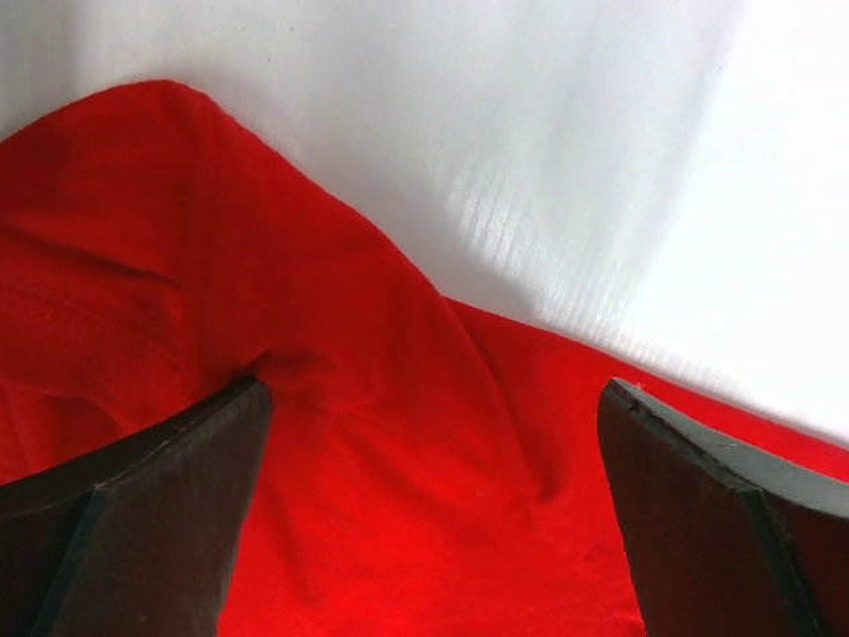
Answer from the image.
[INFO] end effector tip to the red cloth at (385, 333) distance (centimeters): 2.0
